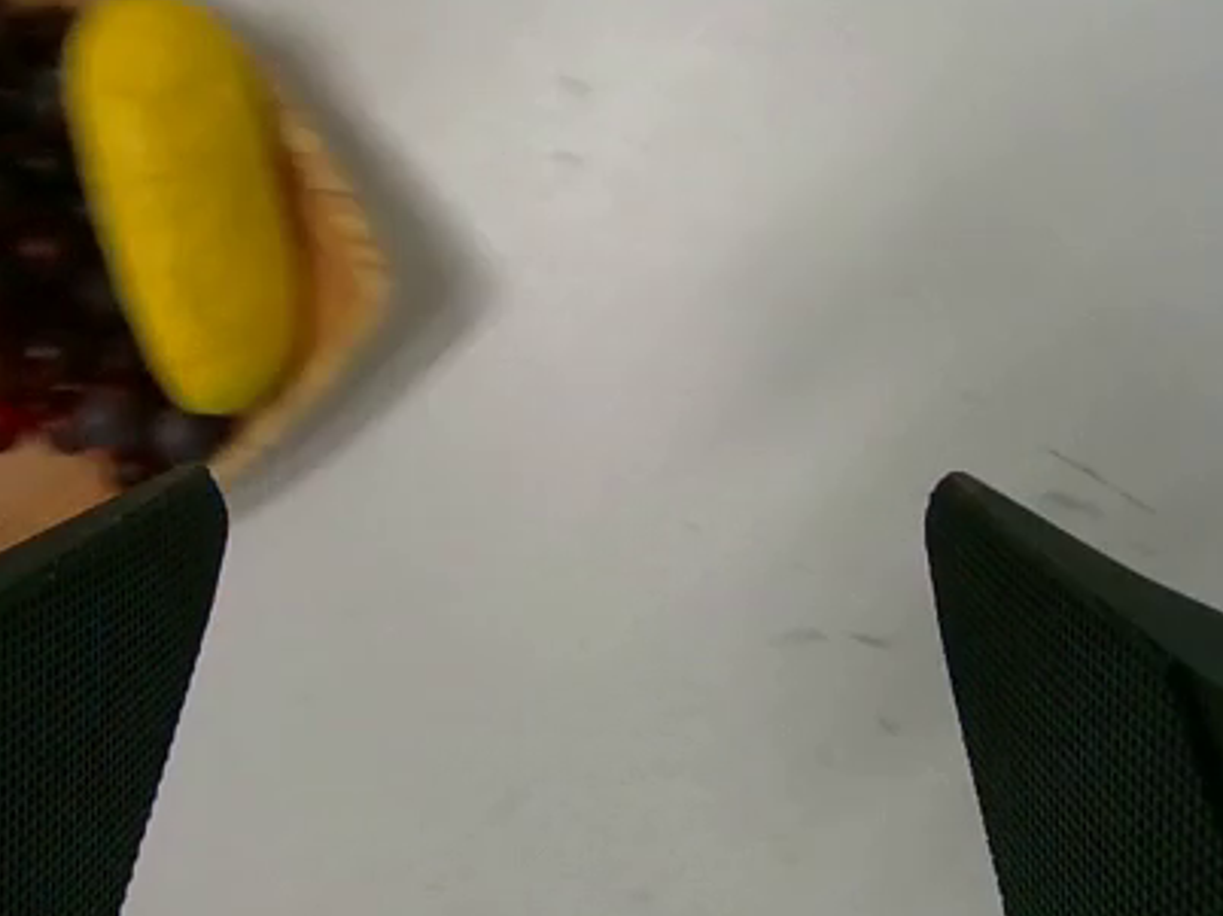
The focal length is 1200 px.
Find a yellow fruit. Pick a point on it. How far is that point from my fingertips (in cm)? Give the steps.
Where the fingertips would meet: pixel (570, 498), depth ≈ 14.9 cm
Yellow fruit: pixel (171, 120), depth ≈ 32.5 cm
Forward = object depth − fingertip depth = 32.5 − 14.9 = 17.6 cm
Right of the fingertips ≈ -11.7 cm
Down from the fingertips ≈ -8.4 cm
Total distance = √(forward² + right² + down²) = √(17.6² + (-11.7)² + (-8.4)²) = 22.7 cm
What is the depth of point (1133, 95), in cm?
31.4
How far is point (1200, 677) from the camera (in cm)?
8.4
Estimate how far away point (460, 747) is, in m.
0.385
